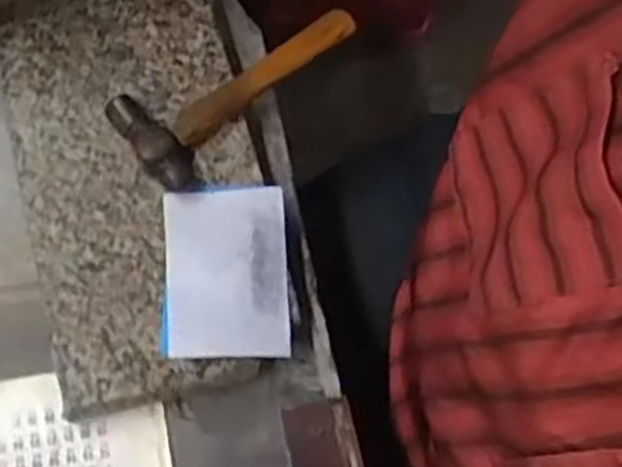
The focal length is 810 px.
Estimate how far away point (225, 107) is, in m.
0.451
